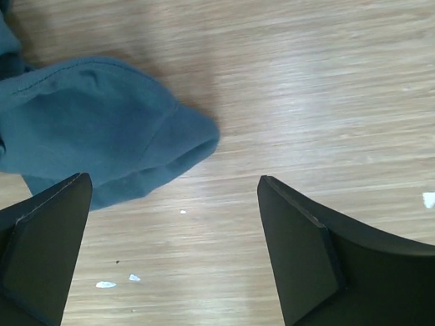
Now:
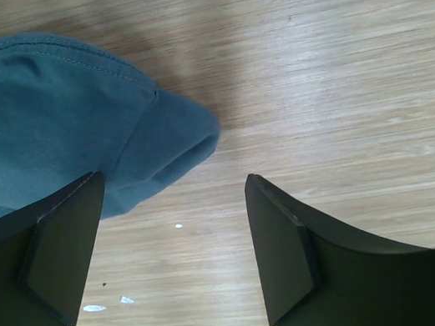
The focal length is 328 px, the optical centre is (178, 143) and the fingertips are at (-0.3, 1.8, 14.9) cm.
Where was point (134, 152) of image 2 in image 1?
[158, 143]
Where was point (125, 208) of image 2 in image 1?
[144, 192]
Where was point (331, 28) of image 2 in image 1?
[299, 68]
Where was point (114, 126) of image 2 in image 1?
[146, 124]
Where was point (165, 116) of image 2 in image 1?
[181, 121]
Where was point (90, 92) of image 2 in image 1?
[131, 100]
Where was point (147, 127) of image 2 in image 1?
[168, 127]
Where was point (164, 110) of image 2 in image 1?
[180, 117]
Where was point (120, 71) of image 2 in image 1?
[153, 87]
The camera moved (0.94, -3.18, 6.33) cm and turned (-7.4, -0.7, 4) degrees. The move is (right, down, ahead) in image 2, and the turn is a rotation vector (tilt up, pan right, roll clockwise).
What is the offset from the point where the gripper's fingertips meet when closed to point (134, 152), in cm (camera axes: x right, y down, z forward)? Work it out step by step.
Match in image 1: (158, 143)
Lens distortion: small
Corrected for the turn = (158, 143) rotated by (7.4, 0.7, -4) degrees = (160, 102)
Shift in y = 102 - 152 = -50 px
Pixels from centre = 102 - 143 = -41 px
Depth = (focal length * move down - pixels from centre * move ahead) / shift = (328 * (-3.18) - (-41) * 6.33) / (-50) = (-1043.04 - (-259.53)) / (-50) = -783.51 / (-50) = 15.7 cm
Right of the camera = (x - centre x) * depth / focal length = (134 - 178) * 15.7 / 328 = -2.1 cm
Down from the camera = (y - centre y) * depth / focal length = (152 - 143) * 15.7 / 328 = 0.4 cm
Offset = (right, down, depth) - fingertips = (-2.1, 0.4, 15.7) - (-0.3, 1.8, 14.9) = (-1.8, -1.4, 0.8) cm
Between the fingers? maybe
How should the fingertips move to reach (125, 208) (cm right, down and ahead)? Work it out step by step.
Match in image 1: (144, 192)
Lens distortion: small
Corrected for the turn = (144, 192) rotated by (7.4, 0.7, -4) degrees = (150, 151)
Shift in y = 151 - 208 = -57 px
Pixels from centre = 151 - 143 = 8 px
Depth = (focal length * move down - pixels from centre * move ahead) / shift = (328 * (-3.18) - 8 * 6.33) / (-57) = (-1043.04 - 50.64) / (-57) = -1093.68 / (-57) = 19.2 cm
Right of the camera = (x - centre x) * depth / focal length = (125 - 178) * 19.2 / 328 = -3.1 cm
Down from the camera = (y - centre y) * depth / focal length = (208 - 143) * 19.2 / 328 = 3.8 cm
Offset = (right, down, depth) - fingertips = (-3.1, 3.8, 19.2) - (-0.3, 1.8, 14.9) = (-2.8, 2.0, 4.3) cm
Between the fingers? no
